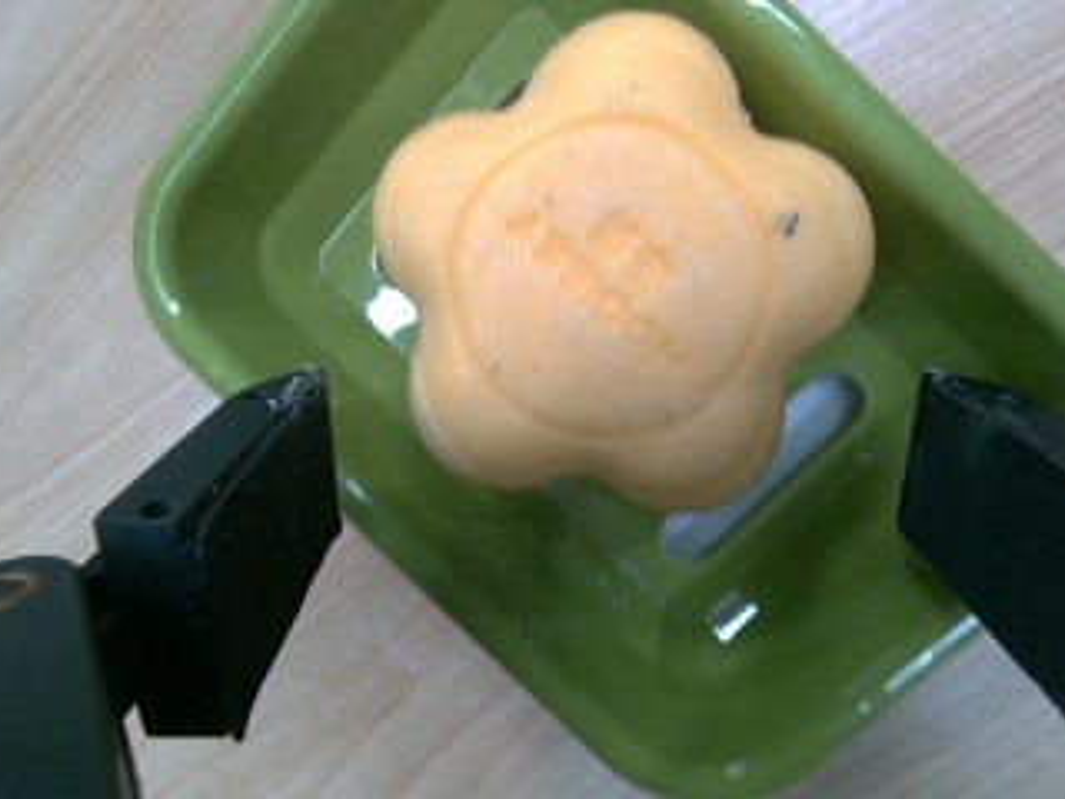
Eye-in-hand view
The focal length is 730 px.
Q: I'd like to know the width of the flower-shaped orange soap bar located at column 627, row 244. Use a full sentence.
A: The flower-shaped orange soap bar located at column 627, row 244 measures 5.3 centimetres across.
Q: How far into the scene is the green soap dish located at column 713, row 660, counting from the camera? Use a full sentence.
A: The picture puts the green soap dish located at column 713, row 660 at a depth of 12.7 centimetres.
